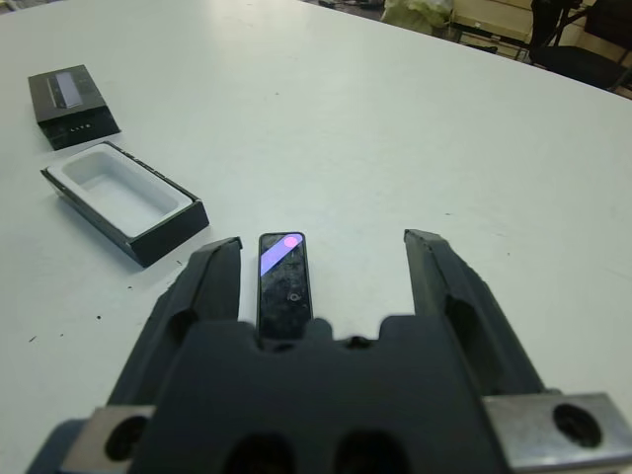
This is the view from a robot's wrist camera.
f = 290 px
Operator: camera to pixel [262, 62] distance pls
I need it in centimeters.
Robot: 38.5
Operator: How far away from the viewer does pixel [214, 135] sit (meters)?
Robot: 0.271
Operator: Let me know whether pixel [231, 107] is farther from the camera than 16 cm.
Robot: yes
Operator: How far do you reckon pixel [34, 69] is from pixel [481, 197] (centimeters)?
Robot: 53.0
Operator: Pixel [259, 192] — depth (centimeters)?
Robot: 22.6
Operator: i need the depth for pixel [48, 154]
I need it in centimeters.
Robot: 23.8
